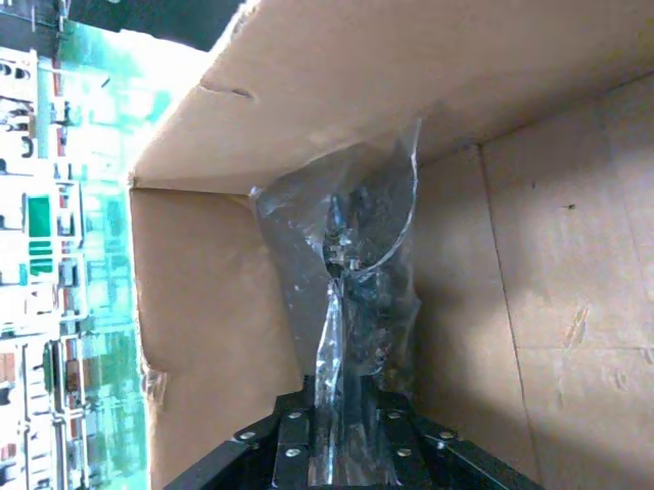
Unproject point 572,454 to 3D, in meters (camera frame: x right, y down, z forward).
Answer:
(0.113, 0.097, 0.181)

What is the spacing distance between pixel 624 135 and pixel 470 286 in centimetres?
10.0

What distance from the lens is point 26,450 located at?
4860 mm

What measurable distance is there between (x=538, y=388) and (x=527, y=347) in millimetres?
20

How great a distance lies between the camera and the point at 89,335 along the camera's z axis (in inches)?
203.19

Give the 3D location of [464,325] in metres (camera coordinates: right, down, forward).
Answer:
(0.079, 0.046, 0.224)

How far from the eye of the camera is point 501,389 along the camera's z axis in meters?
0.21

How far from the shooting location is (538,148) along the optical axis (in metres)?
0.19

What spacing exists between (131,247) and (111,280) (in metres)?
4.72

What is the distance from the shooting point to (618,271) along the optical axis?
16.5 cm

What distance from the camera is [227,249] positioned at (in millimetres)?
245

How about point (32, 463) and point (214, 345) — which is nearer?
point (214, 345)

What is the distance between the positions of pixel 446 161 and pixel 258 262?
13.0 centimetres

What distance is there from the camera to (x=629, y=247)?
16.2cm

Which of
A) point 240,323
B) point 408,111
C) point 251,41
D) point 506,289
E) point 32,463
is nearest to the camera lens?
point 251,41

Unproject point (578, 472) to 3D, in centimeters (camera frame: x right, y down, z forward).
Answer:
(11.5, 10.3, 17.9)

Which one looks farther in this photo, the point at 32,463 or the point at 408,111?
the point at 32,463

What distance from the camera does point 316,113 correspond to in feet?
0.54

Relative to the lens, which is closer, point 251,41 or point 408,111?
point 251,41

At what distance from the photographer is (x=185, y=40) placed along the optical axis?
40.3cm

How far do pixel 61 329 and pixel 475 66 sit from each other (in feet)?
20.75

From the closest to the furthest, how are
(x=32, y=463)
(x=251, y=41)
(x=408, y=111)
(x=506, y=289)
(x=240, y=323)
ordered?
(x=251, y=41) < (x=408, y=111) < (x=506, y=289) < (x=240, y=323) < (x=32, y=463)

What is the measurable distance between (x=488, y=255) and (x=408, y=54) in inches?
4.87
